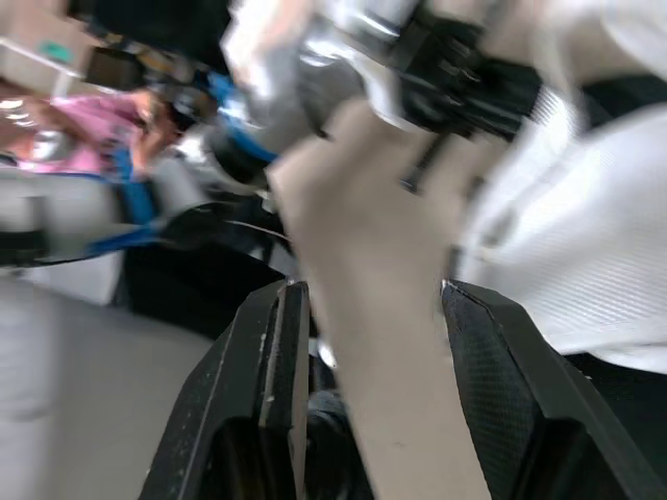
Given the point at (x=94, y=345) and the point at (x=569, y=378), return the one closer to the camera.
The point at (x=569, y=378)
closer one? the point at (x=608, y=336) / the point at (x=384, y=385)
The point at (x=608, y=336)
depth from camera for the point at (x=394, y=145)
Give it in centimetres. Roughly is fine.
About 30 centimeters
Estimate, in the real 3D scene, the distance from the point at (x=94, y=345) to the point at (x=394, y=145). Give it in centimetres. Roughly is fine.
About 25 centimeters
